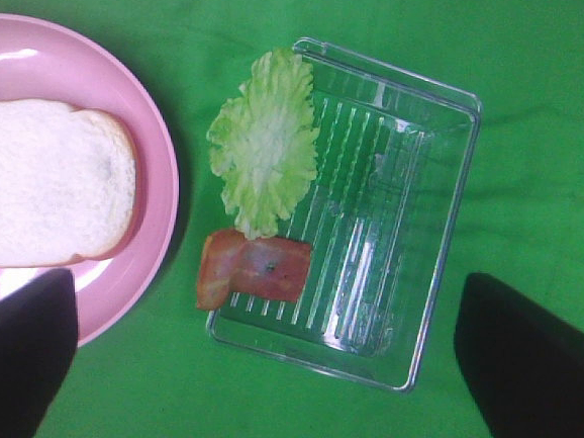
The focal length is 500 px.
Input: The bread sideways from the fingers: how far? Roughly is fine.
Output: 132 mm to the left to line up with the bread.
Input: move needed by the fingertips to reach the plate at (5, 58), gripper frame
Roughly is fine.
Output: That's 162 mm to the left, 27 mm up and 230 mm forward.
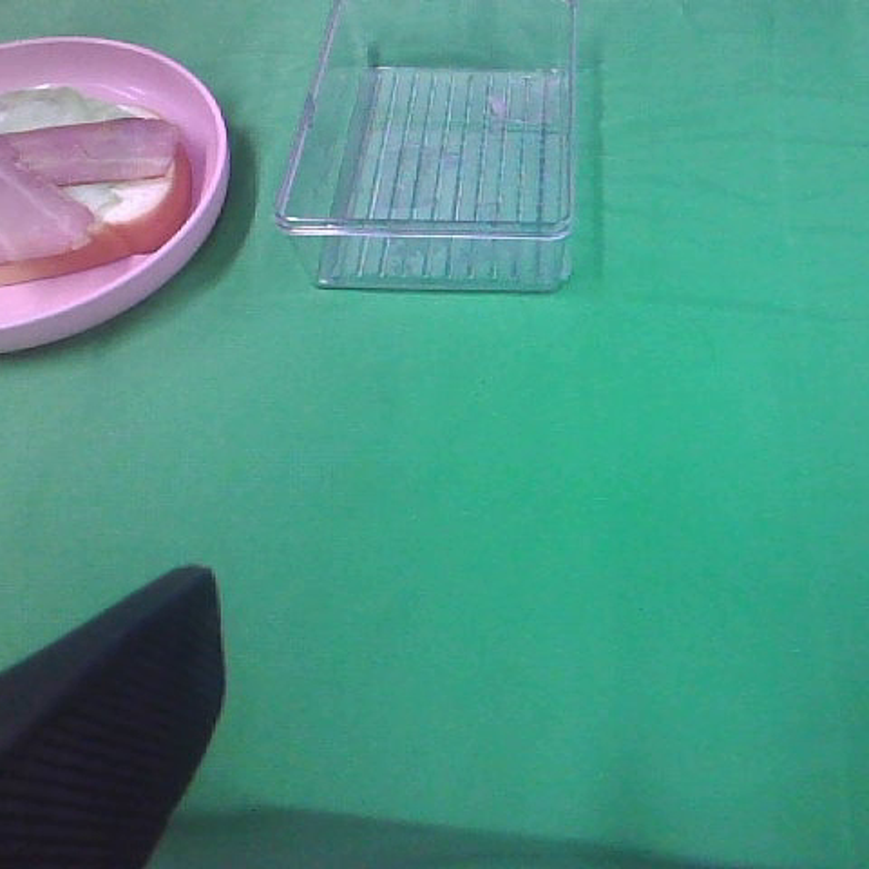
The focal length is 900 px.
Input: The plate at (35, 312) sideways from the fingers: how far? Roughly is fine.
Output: 234 mm to the left to line up with the plate at (35, 312).
